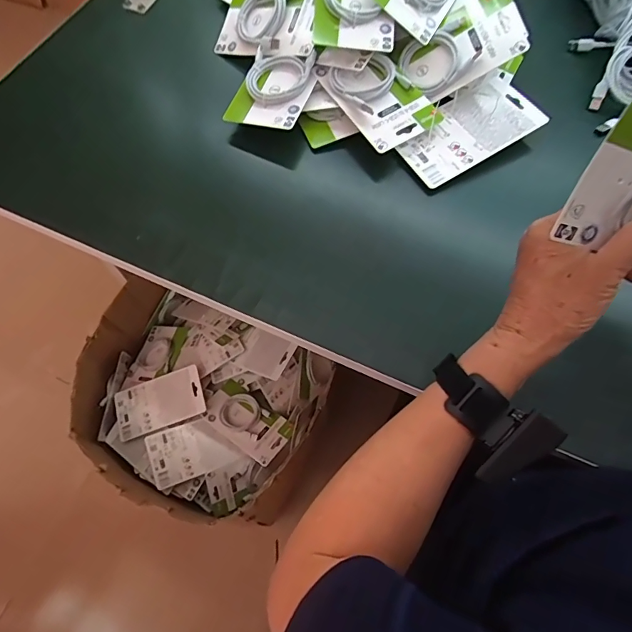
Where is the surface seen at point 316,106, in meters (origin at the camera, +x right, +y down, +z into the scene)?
(0.000, -0.267, 0.570)

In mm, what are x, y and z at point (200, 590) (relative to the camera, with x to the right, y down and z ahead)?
(-339, 810, 1314)

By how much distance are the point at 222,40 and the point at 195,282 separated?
0.379m

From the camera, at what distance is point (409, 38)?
0.519 metres

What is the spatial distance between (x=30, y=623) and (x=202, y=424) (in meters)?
0.765

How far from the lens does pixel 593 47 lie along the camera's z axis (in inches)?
21.50

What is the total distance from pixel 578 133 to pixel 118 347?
847mm

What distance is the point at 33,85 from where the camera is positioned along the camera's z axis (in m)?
0.854

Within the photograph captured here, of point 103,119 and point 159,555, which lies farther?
point 159,555

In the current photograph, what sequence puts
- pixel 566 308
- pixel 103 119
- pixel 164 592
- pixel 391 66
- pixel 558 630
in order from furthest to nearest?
pixel 164 592
pixel 103 119
pixel 391 66
pixel 566 308
pixel 558 630

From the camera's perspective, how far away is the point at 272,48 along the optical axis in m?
0.566

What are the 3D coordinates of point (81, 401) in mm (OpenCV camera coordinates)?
(-425, 156, 808)

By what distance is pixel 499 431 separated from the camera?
13.05 inches

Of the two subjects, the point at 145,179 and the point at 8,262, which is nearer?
the point at 145,179

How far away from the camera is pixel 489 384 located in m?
0.316

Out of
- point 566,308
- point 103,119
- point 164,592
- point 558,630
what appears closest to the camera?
point 558,630

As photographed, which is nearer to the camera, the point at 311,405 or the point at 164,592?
the point at 311,405

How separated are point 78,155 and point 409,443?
0.957 metres

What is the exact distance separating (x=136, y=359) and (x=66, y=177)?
0.429 meters

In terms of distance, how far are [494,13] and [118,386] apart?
0.866 metres

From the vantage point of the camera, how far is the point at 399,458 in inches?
12.79

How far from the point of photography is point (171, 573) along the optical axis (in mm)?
1307

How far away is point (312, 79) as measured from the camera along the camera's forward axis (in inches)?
22.23
